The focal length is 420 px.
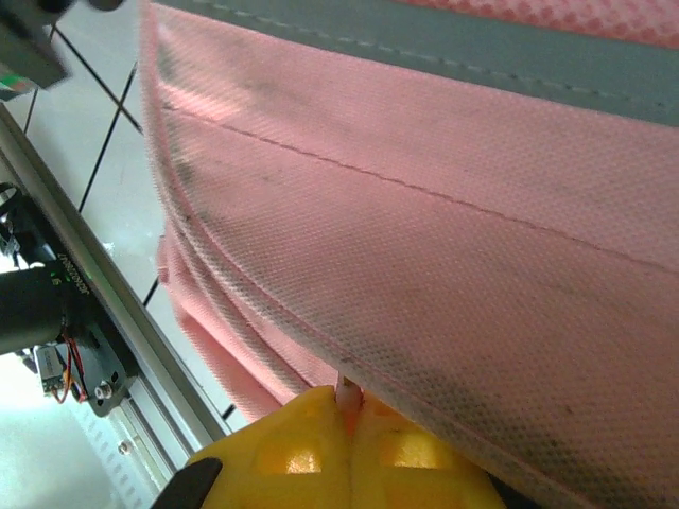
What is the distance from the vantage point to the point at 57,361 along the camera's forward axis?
369 mm

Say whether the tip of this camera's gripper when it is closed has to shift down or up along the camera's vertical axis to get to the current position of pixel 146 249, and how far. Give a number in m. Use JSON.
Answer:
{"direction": "up", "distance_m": 0.041}

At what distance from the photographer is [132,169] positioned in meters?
0.288

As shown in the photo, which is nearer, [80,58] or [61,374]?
[80,58]

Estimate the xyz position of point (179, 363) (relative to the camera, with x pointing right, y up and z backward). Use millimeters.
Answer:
(-111, -72, -290)

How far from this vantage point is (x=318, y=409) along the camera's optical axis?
80 millimetres

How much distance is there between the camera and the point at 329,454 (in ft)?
0.213

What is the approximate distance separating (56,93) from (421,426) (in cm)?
38.0

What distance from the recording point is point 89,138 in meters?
0.309

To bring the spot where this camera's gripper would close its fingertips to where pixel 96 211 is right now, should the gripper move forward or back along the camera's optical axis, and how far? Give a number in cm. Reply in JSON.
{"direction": "forward", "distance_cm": 22.5}

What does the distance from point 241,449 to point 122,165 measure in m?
0.282

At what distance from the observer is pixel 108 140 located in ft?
0.976

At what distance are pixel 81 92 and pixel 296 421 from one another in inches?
13.10

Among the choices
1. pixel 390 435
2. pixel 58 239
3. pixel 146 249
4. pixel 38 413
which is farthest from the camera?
pixel 38 413

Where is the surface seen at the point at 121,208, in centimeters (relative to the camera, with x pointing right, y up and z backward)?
(-15.7, 3.7, -30.0)

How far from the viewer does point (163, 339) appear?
11.62 inches

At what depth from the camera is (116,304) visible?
1.051 feet

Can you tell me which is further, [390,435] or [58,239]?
[58,239]

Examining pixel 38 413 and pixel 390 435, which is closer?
pixel 390 435

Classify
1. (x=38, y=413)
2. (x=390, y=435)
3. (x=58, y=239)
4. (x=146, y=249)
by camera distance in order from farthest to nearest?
(x=38, y=413), (x=58, y=239), (x=146, y=249), (x=390, y=435)

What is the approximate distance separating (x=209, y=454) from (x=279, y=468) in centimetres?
1.2

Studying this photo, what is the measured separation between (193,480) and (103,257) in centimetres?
31.0

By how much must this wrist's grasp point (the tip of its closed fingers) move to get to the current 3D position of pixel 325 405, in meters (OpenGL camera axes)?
(-0.005, 0.006, 0.011)

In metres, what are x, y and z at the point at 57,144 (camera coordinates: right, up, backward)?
(-0.226, 0.092, -0.334)

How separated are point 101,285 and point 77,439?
164mm

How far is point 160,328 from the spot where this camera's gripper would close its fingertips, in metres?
0.240

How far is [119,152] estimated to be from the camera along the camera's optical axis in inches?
11.53
